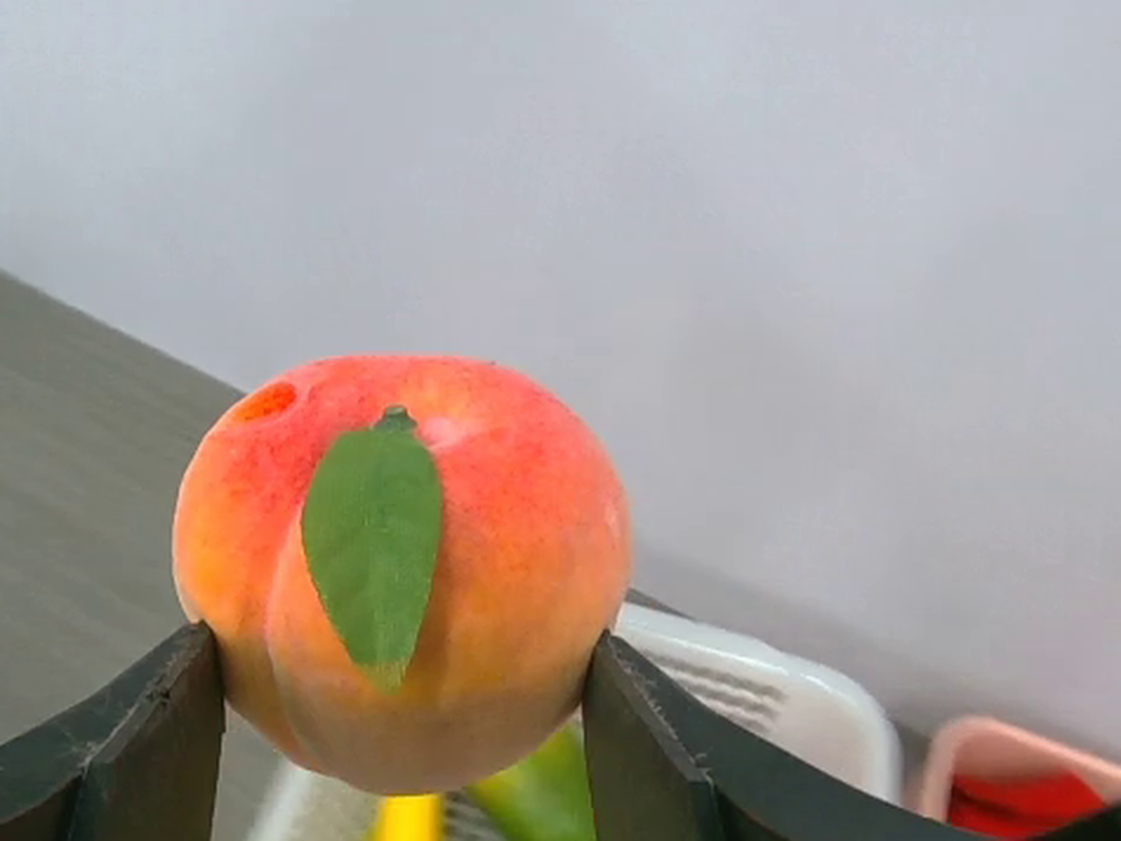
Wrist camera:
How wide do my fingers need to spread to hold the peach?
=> 0.068 metres.
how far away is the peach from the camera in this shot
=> 0.125 metres.
